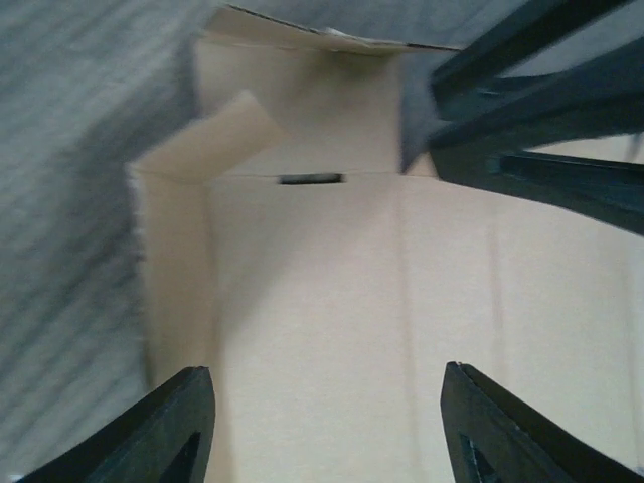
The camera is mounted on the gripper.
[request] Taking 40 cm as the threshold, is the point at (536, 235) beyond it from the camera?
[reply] no
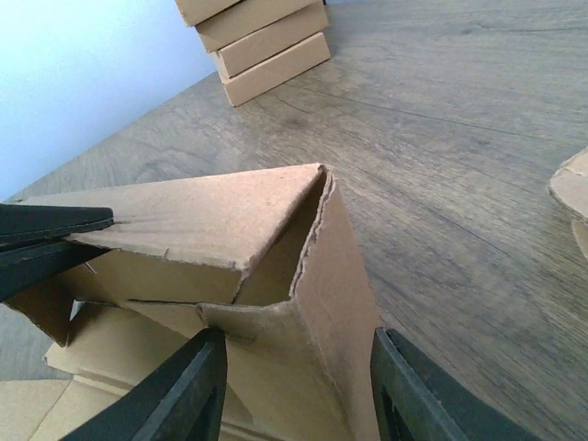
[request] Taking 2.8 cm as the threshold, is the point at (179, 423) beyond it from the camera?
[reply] yes
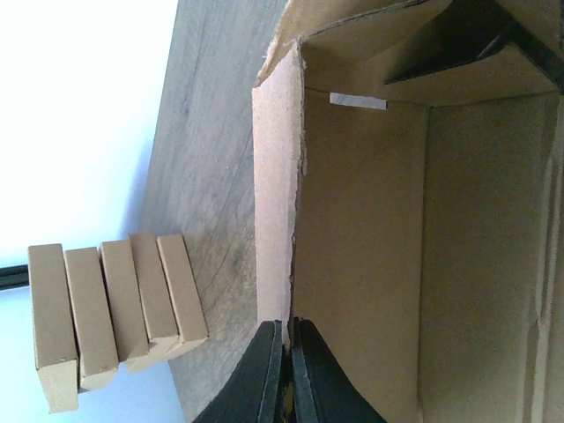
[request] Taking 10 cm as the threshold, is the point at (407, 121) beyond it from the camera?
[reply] yes
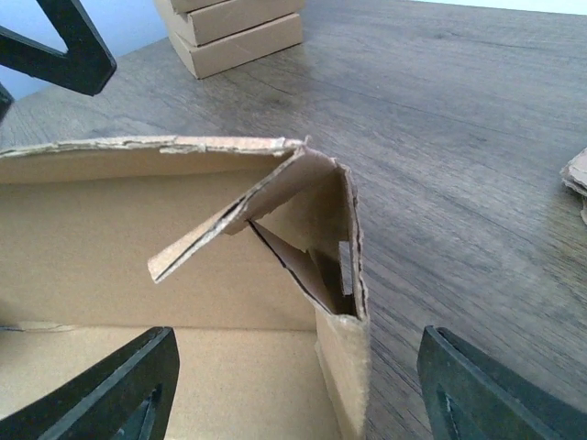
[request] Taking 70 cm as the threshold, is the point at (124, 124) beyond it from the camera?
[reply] no
